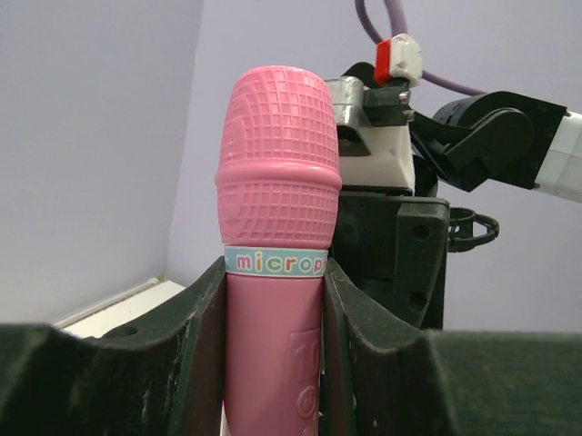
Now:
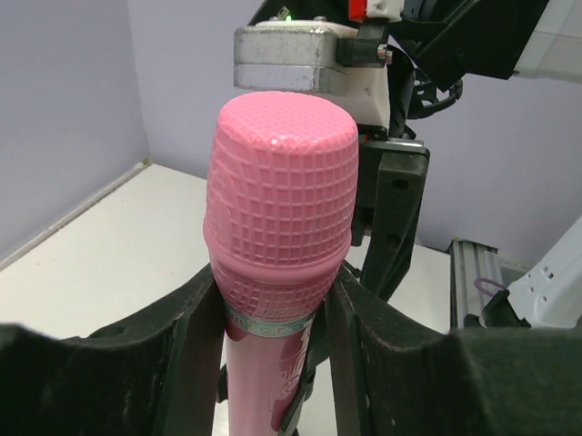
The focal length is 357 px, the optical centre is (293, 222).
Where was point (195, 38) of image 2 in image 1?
hidden
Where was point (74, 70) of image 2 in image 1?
[124, 181]
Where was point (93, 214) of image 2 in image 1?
[95, 321]
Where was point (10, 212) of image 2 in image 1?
[14, 303]
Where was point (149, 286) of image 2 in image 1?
hidden
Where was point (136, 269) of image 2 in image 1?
hidden
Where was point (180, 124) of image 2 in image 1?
[205, 245]
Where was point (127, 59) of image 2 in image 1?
[171, 181]
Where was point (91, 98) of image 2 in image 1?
[130, 208]
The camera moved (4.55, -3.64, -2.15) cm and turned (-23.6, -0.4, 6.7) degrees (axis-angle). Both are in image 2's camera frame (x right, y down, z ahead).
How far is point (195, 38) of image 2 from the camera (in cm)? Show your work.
Match in image 1: hidden, so can't triangulate
Depth by eye: about 68.0 cm
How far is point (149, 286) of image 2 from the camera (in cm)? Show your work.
Match in image 1: hidden, so can't triangulate
Depth by eye: about 57.3 cm
